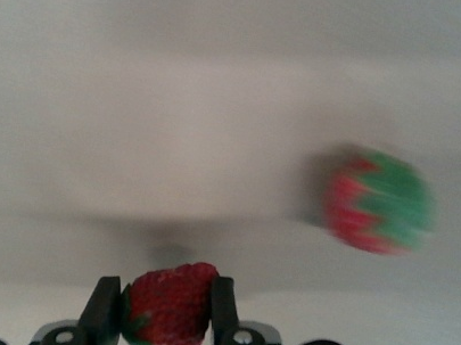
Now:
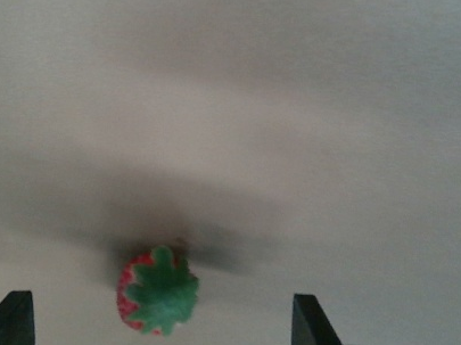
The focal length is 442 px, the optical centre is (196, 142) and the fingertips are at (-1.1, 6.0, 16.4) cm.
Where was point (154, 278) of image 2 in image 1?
[385, 182]
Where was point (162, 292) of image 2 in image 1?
[399, 194]
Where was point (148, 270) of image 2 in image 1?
[374, 174]
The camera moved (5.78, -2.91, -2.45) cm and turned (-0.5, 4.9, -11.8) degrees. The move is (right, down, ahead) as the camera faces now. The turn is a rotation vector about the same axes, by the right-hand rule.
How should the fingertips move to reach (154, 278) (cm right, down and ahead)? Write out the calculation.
Same point in image 1: (385, 182)
Lens distortion: small
Without the rotation = (385, 182) rotated by (0.5, -4.9, 11.8) degrees = (331, 210)
Parallax in x = 331 - 154 = 177 px
Pixels from centre = 331 - 196 = 135 px
Depth = (focal length * move right - pixels from centre * move ahead) / parallax = (442 * 5.78 - 135 * (-2.45)) / 177 = (2554.76 - (-330.75)) / 177 = 2885.51 / 177 = 16.3 cm
Right of the camera = (x - centre x) * depth / focal length = (154 - 196) * 16.3 / 442 = -1.5 cm
Down from the camera = (y - centre y) * depth / focal length = (278 - 142) * 16.3 / 442 = 5.0 cm
Offset = (right, down, depth) - fingertips = (-1.5, 5.0, 16.3) - (-1.1, 6.0, 16.4) = (-0.4, -1.0, -0.1) cm
Is that point where the fingertips would close? yes
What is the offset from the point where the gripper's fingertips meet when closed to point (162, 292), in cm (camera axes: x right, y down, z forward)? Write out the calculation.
Same point in image 1: (399, 194)
Lens distortion: small
Without the rotation = (399, 194) rotated by (0.5, -4.9, 11.8) degrees = (341, 224)
Parallax in x = 341 - 162 = 179 px
Pixels from centre = 341 - 196 = 145 px
Depth = (focal length * move right - pixels from centre * move ahead) / parallax = (442 * 5.78 - 145 * (-2.45)) / 179 = (2554.76 - (-355.25)) / 179 = 2910.01 / 179 = 16.3 cm
Right of the camera = (x - centre x) * depth / focal length = (162 - 196) * 16.3 / 442 = -1.3 cm
Down from the camera = (y - centre y) * depth / focal length = (292 - 142) * 16.3 / 442 = 5.5 cm
Offset = (right, down, depth) - fingertips = (-1.3, 5.5, 16.3) - (-1.1, 6.0, 16.4) = (-0.2, -0.5, -0.1) cm
Is that point where the fingertips would close? yes
